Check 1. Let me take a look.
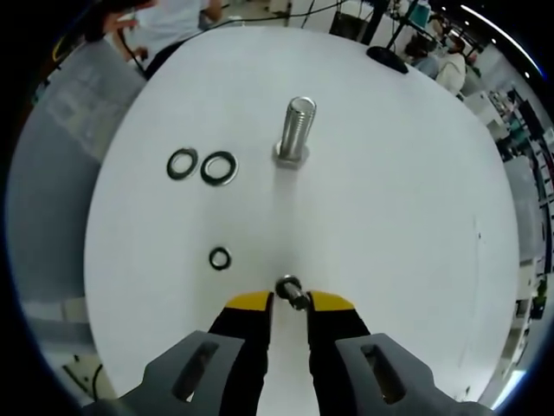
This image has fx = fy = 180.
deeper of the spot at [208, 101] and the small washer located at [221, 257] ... spot at [208, 101]
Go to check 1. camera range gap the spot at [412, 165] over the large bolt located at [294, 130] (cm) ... 6.2
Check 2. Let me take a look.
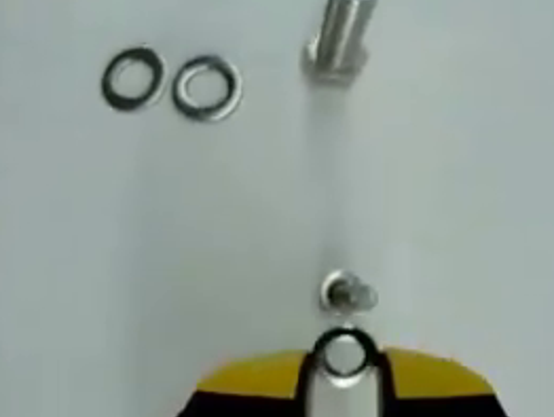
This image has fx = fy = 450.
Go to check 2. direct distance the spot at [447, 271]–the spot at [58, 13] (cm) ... 25.6
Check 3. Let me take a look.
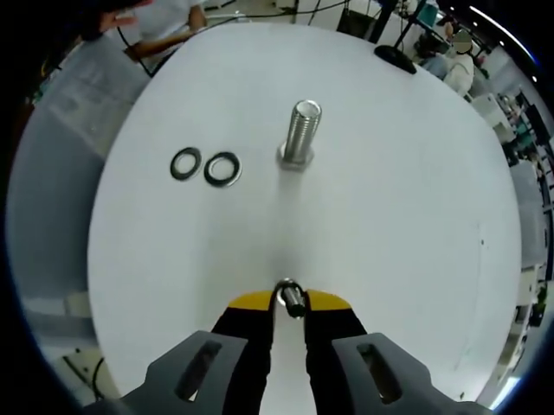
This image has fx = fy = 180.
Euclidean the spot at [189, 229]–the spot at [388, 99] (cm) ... 30.3
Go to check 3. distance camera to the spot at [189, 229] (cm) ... 14.1
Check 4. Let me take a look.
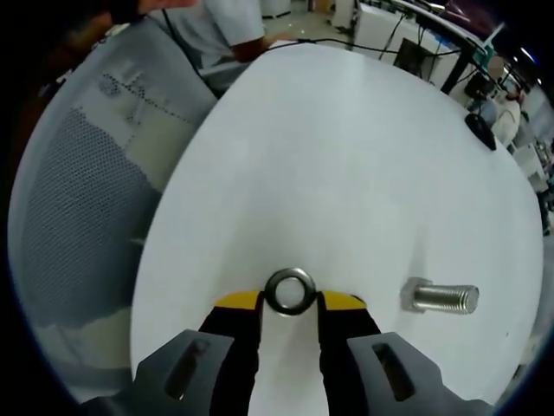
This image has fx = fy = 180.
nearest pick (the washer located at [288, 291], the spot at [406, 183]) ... washer located at [288, 291]
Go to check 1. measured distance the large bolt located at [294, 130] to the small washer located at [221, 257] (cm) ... 11.0
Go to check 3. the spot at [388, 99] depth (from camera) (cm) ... 20.2
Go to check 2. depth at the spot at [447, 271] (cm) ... 20.4
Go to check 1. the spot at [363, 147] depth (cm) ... 17.8
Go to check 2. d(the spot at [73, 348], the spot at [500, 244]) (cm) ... 21.7
